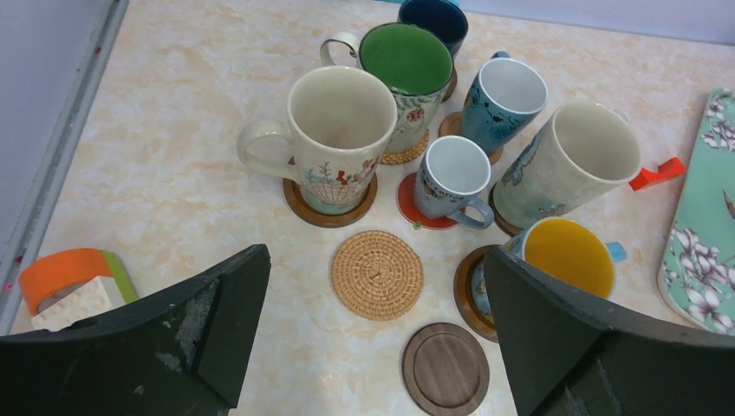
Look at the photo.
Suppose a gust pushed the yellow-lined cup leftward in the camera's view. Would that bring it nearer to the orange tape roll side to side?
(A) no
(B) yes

B

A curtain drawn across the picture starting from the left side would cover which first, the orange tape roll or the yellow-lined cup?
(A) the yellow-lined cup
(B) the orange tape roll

B

